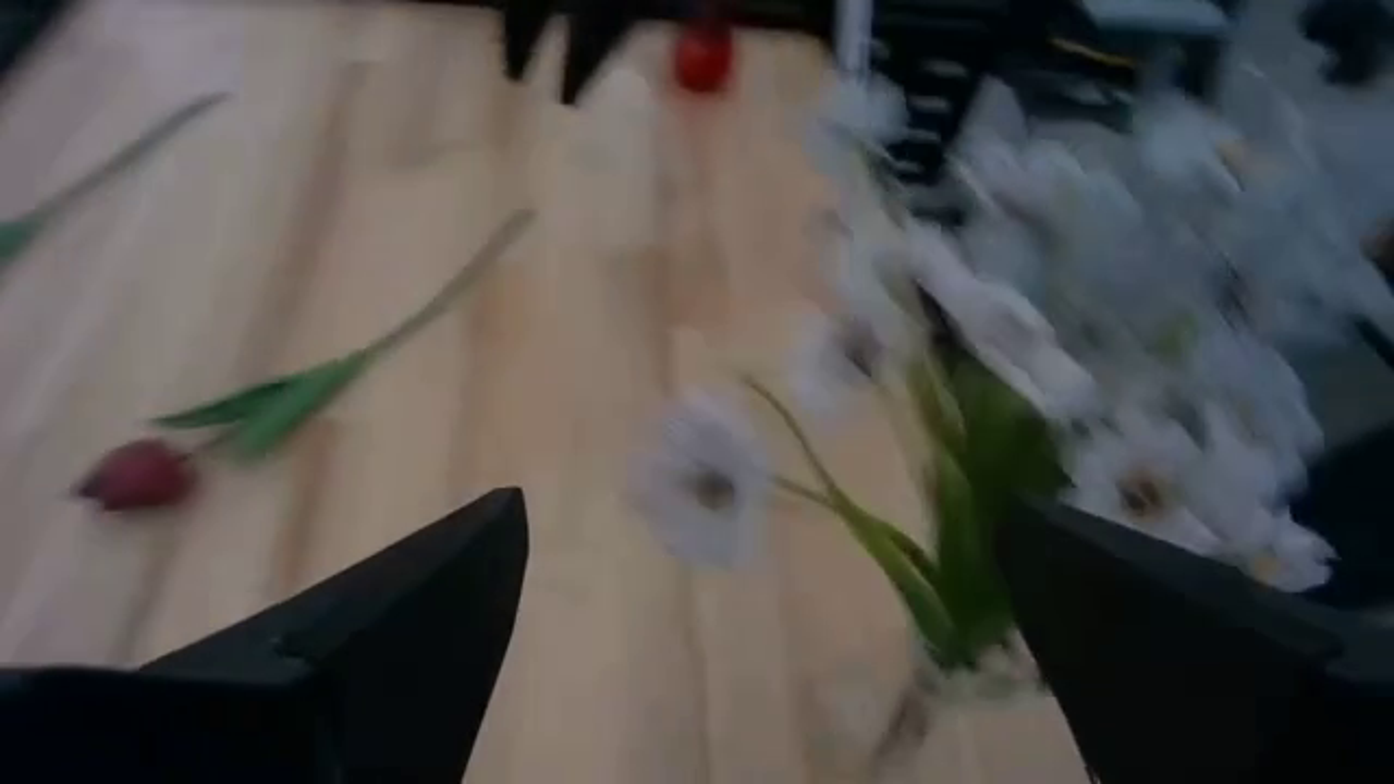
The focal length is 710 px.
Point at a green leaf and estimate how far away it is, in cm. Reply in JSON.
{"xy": [316, 388], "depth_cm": 43.3}
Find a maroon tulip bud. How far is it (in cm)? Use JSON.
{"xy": [142, 478], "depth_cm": 36.9}
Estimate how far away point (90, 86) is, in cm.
57.1
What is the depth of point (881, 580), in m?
0.41
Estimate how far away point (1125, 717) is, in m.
0.08
